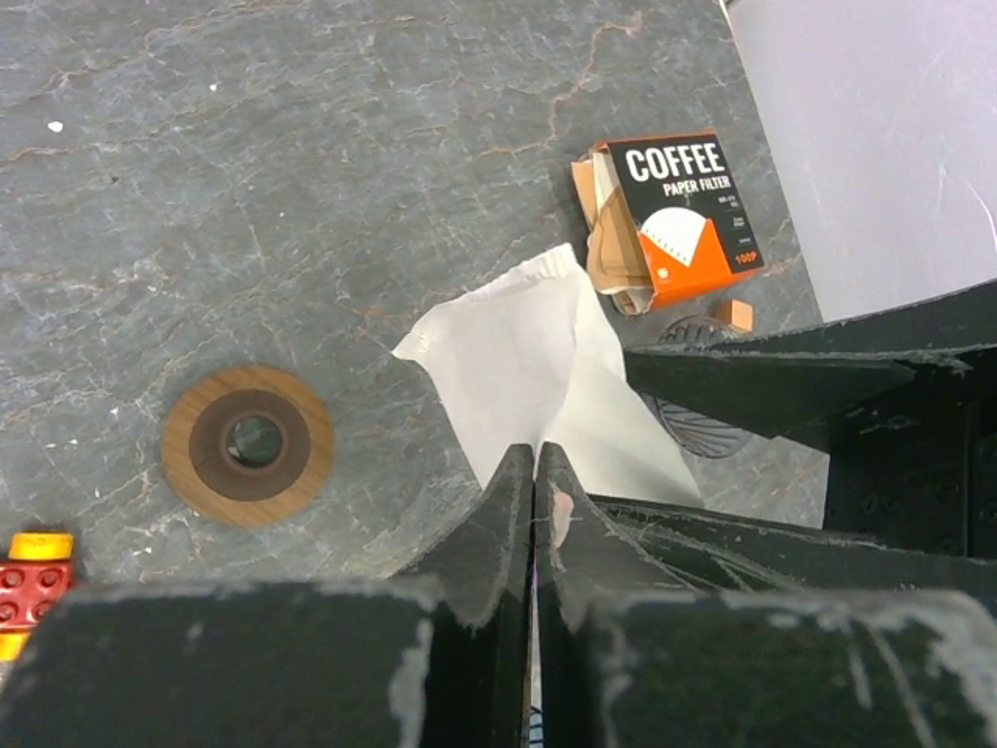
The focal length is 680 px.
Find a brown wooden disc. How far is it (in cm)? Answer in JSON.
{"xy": [242, 491], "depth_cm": 40.7}
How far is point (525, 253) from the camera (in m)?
0.552
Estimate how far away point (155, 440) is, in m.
0.403
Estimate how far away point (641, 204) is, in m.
0.549
